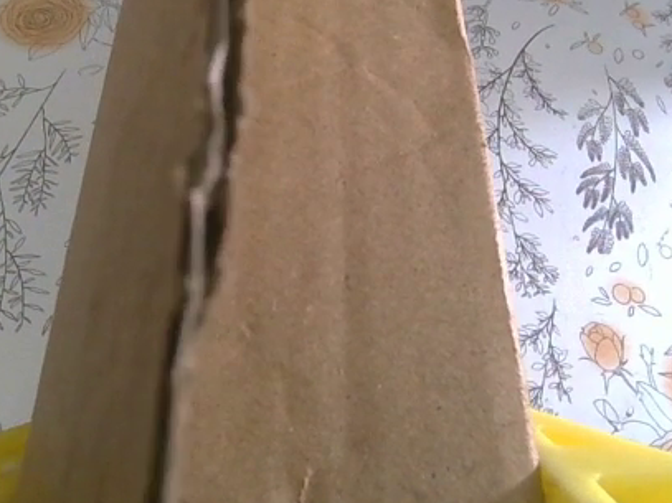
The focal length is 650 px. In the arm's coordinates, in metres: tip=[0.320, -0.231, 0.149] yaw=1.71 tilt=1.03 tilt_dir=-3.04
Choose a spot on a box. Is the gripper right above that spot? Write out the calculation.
Box: pixel (281, 406)
Where the gripper would land: (287, 443)
Offset right in the image ≈ -0.002 m
Offset up in the image ≈ -0.002 m
Image right, in the arm's axes = (cos(yaw), sin(yaw)) = (cos(1.71), sin(1.71)) = (-0.139, 0.990)
Image up, in the arm's axes = (-sin(yaw), cos(yaw)) = (-0.990, -0.139)
Move = offset right × image right + offset up × image up = -0.002 × (-0.139, 0.990) + (-0.002) × (-0.990, -0.139) = (0.002, -0.002) m
New position = tip + move = (0.320, -0.231) + (0.002, -0.002) = (0.322, -0.233) m
Length of the move = √(0.002² + (-0.002)²) = 0.003 m
Lined up (within 0.02 m)? 0.003 < 0.02, so yes
